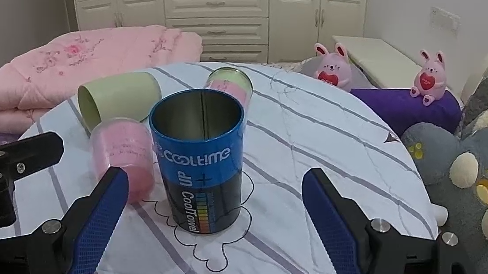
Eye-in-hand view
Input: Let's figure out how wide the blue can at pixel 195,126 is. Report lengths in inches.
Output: 2.2
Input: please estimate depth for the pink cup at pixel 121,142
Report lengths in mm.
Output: 244
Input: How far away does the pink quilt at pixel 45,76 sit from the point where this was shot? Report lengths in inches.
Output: 36.0
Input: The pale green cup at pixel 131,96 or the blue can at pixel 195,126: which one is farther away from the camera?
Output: pale green cup
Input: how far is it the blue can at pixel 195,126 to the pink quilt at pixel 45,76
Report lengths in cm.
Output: 95.1
